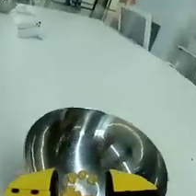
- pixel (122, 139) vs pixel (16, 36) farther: pixel (16, 36)
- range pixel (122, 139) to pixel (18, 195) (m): 0.241
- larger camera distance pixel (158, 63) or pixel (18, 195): pixel (158, 63)
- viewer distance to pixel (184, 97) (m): 0.809
